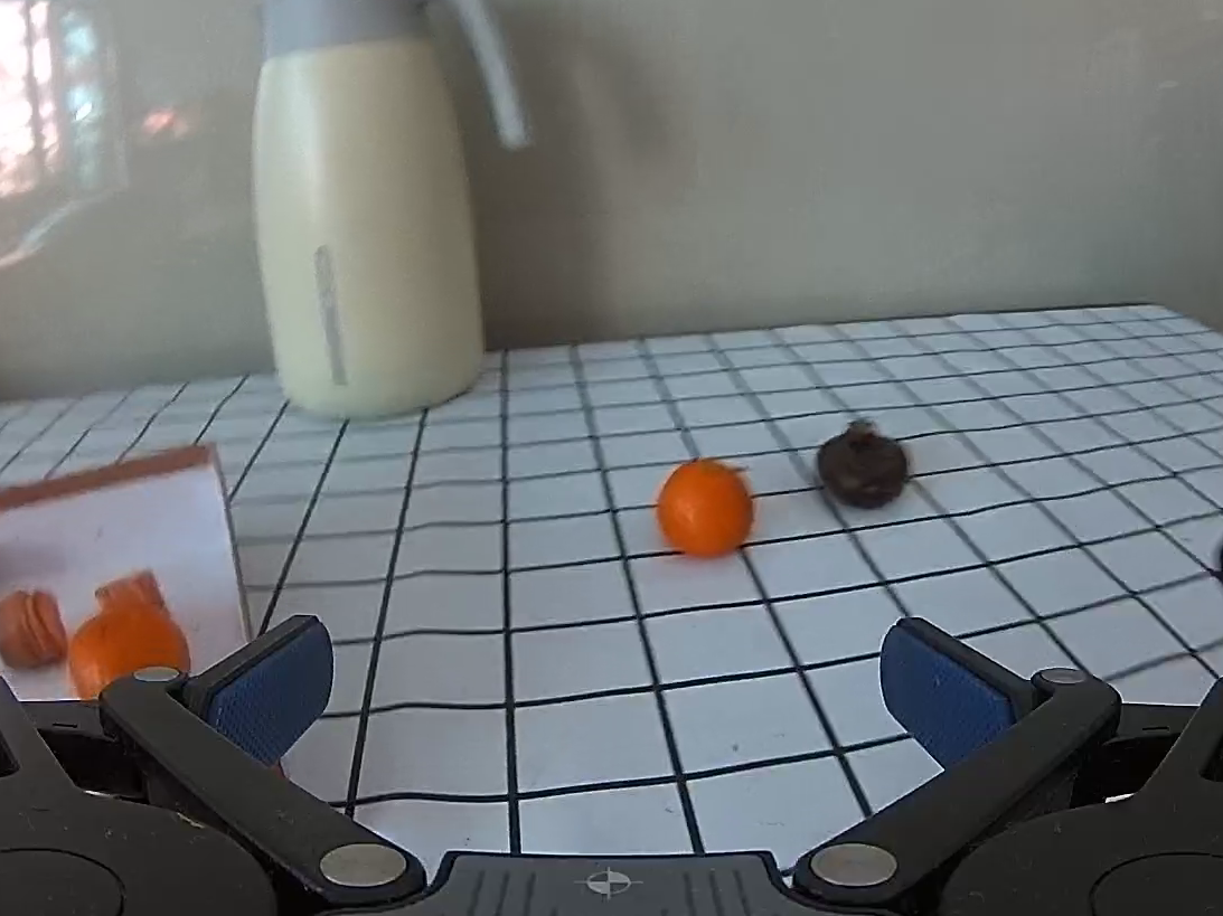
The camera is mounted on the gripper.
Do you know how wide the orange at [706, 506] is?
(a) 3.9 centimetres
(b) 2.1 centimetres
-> (a)
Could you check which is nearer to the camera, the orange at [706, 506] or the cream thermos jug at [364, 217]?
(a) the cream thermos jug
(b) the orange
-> (b)
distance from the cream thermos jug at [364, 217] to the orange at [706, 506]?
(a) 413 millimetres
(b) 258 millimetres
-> (b)
